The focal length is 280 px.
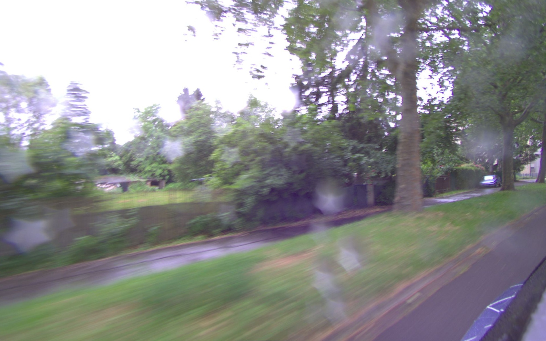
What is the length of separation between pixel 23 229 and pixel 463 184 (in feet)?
117

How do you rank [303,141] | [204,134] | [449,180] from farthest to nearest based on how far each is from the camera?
[449,180] > [204,134] > [303,141]

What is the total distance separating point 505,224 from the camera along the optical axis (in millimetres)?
7053

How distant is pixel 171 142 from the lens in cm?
2407

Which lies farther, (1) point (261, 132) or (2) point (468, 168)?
(2) point (468, 168)

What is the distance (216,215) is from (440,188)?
2446cm

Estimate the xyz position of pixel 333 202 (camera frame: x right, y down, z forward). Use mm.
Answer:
(3721, 1967, 16281)

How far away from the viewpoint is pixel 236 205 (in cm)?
1187

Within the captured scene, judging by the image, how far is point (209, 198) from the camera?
1144 centimetres

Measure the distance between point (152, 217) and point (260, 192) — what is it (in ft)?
14.5

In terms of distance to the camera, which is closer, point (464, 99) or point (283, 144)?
point (283, 144)

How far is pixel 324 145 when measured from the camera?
1652 centimetres

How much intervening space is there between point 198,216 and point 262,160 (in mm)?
4101

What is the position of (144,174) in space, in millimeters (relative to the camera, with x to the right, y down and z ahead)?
(-20861, 1119, 46939)

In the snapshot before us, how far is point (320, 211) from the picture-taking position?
15736mm

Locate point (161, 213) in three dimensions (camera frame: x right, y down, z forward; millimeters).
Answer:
(-3918, 1613, 10288)

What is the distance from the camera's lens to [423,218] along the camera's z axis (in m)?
7.54

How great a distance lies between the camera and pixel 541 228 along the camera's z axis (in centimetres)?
692

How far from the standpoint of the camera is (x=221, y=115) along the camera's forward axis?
26114mm

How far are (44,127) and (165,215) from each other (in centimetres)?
478

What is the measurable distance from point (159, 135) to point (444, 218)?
5090 cm

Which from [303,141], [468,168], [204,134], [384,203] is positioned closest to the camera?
[303,141]
